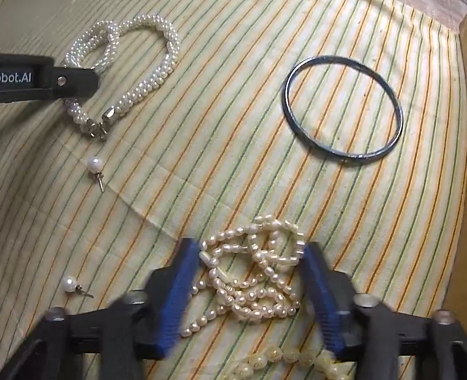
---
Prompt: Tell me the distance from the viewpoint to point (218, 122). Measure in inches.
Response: Around 5.4 in.

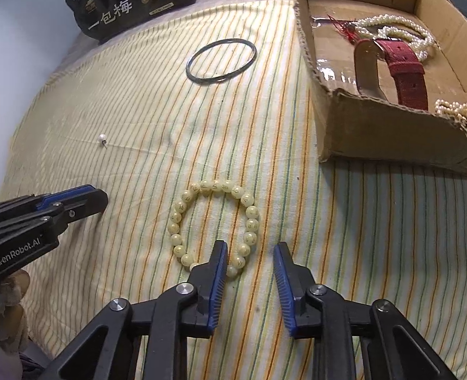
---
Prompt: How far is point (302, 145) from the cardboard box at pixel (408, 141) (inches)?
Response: Around 2.7 in.

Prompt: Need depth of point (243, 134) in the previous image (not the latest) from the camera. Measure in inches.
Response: Around 5.3 in.

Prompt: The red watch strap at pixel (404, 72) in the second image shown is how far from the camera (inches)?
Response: Around 2.6 in.

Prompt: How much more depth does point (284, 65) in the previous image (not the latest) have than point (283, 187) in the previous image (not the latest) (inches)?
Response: Around 0.8 in.

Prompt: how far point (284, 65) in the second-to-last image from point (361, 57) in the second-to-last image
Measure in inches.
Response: Around 2.0 in.

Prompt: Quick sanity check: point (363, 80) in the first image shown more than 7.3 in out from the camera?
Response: No.

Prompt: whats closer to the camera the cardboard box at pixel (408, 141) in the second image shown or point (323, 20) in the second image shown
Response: The cardboard box at pixel (408, 141) in the second image shown.

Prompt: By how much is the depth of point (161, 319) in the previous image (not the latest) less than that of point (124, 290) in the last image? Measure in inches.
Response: 2.5 in.

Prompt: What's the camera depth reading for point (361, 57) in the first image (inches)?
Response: Around 5.7 in.

